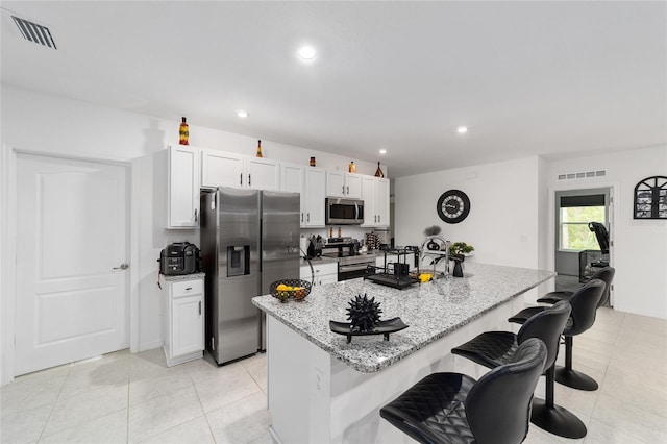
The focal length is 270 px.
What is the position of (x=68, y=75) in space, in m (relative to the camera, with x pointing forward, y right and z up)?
(2.25, -2.18, 1.20)

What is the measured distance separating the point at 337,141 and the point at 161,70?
230 centimetres

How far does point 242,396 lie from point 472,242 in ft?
16.3

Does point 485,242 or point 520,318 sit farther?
point 485,242

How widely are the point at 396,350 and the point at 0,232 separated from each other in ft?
11.2

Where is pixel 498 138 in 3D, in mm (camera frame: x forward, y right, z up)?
(3775, 2275, 1155)

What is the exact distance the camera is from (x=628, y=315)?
4.32 m

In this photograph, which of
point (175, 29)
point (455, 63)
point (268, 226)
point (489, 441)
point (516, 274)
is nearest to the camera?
point (489, 441)

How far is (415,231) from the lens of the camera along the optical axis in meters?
6.53

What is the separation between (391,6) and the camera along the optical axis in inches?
59.0

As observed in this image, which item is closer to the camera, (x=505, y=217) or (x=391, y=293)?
(x=391, y=293)

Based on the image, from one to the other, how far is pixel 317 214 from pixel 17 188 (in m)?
3.14

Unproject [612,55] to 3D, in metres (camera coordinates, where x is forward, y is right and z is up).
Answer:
(1.90, 1.94, 1.15)

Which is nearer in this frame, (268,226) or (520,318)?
(520,318)

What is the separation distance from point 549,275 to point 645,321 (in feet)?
10.5

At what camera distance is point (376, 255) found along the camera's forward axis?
4.55 metres

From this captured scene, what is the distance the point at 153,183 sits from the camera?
3098mm

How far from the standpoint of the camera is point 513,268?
294cm

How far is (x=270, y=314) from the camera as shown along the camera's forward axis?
1583 millimetres

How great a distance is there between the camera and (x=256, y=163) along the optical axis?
3.54 meters

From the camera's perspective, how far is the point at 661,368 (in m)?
2.73

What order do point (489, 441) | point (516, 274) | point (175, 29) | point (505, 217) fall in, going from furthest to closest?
point (505, 217) > point (516, 274) > point (175, 29) > point (489, 441)

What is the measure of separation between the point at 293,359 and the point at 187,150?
8.30ft
